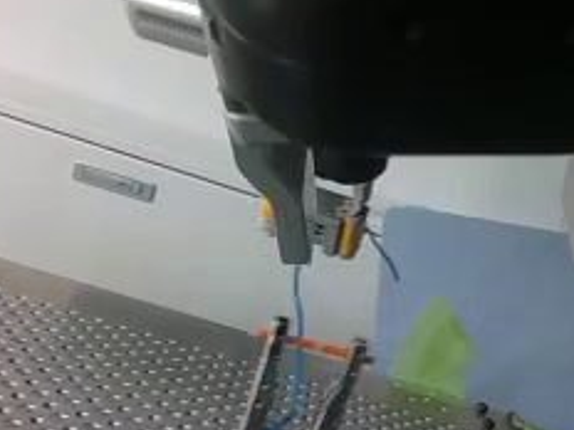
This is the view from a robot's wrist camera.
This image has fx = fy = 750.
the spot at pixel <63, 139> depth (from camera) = 113.7 cm.
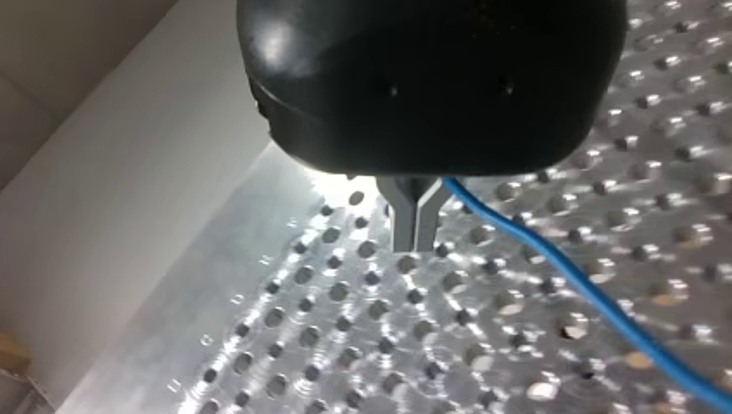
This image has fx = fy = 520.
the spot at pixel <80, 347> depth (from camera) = 128.9 cm.
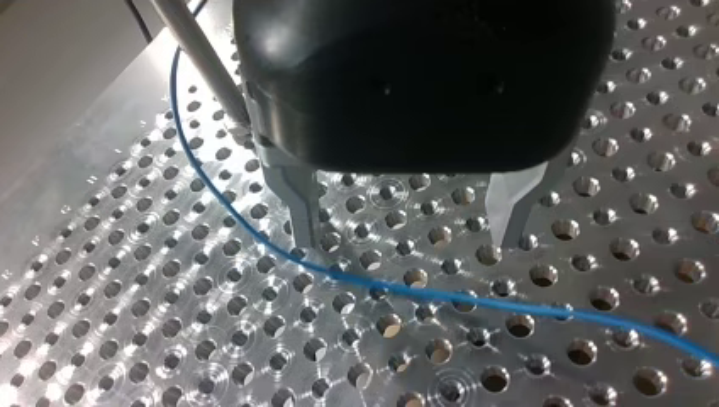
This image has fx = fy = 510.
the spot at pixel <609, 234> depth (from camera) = 18.0 cm.
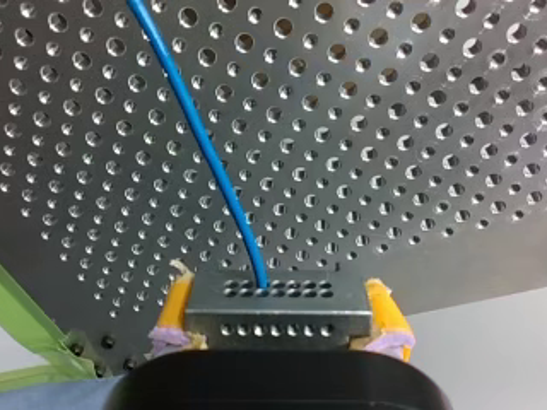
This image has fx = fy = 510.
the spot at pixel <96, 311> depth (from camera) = 37.6 cm.
